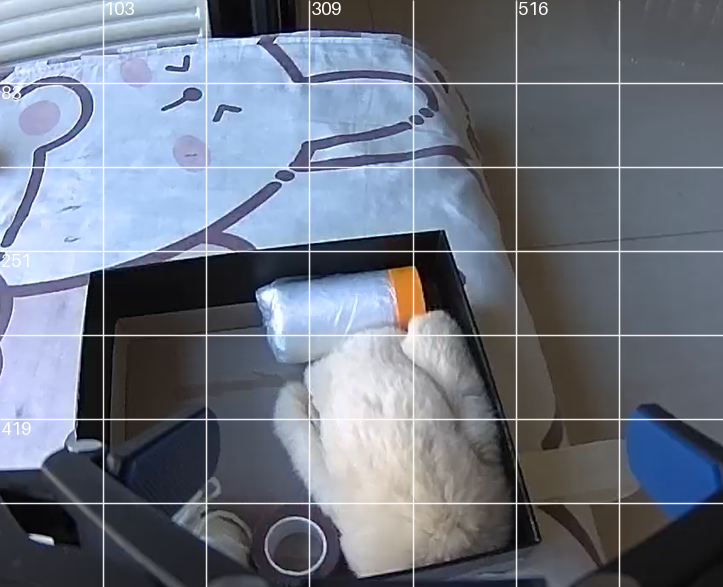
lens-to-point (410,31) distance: 0.908 m
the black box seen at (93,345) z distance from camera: 0.307 m
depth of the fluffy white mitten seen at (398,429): 0.266 m
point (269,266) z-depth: 0.341 m
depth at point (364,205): 0.442 m
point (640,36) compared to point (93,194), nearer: point (93,194)
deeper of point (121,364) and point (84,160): point (84,160)
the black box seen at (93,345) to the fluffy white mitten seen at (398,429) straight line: 0.163 m
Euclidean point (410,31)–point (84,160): 0.603 m
